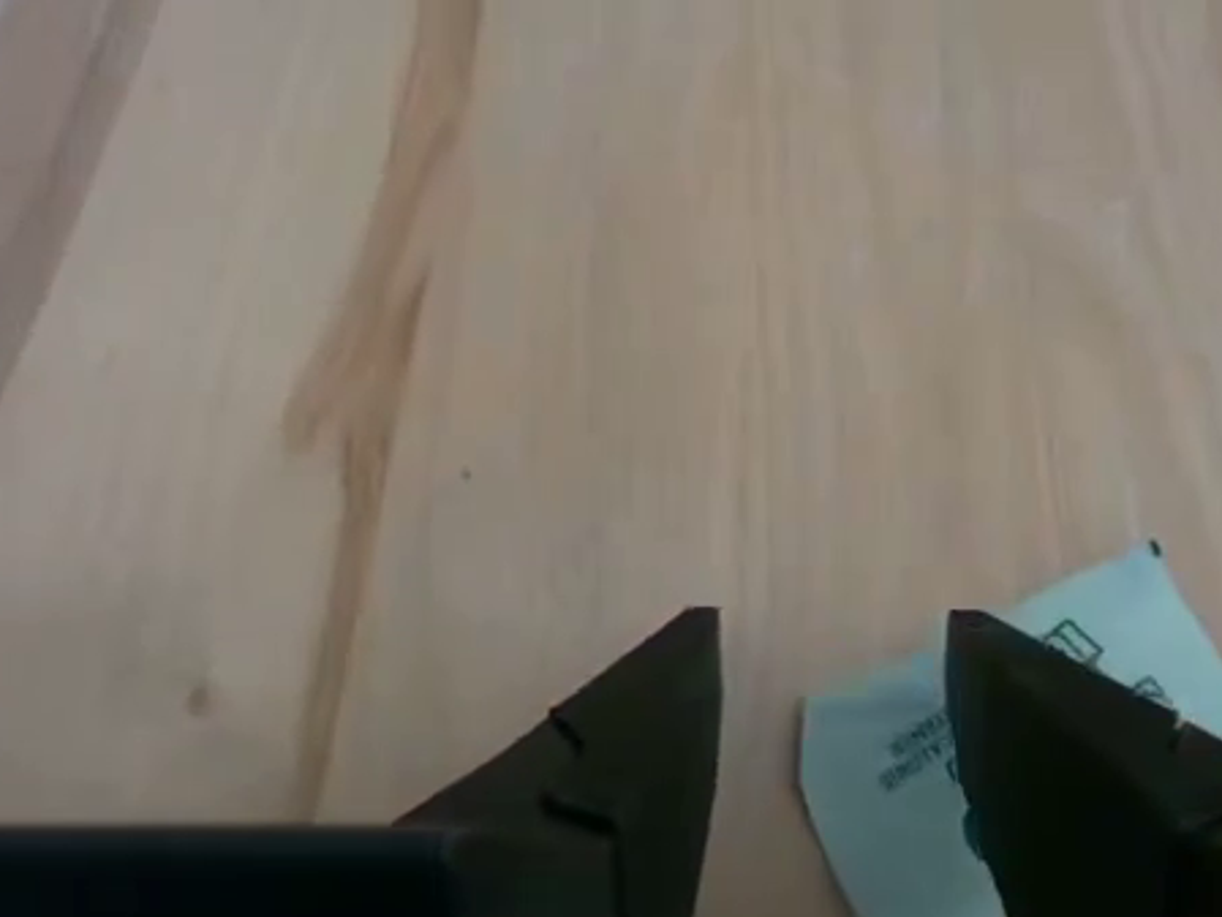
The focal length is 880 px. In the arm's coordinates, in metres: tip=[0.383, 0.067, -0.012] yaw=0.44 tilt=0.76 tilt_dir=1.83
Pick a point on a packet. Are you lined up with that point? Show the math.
Packet: at (896, 831)
Where the gripper would land if it went straight down: (824, 640)
Offset right in the image: about 0.009 m
Offset up in the image: about -0.022 m
Image right, in the arm's axes = (cos(yaw), sin(yaw)) = (cos(0.44), sin(0.44)) = (0.905, 0.426)
Image up, in the arm's axes = (-sin(yaw), cos(yaw)) = (-0.426, 0.905)
Move = offset right * image right + offset up * image up = 0.009 * (0.905, 0.426) + (-0.022) * (-0.426, 0.905) = (0.018, -0.016) m
Target = tip + move = (0.383, 0.067) + (0.018, -0.016) = (0.401, 0.051) m
Length of the move = sqrt(0.018^2 + (-0.016)^2) = 0.024 m
Lined up (within 0.02 m)? 0.024 >= 0.02, so no
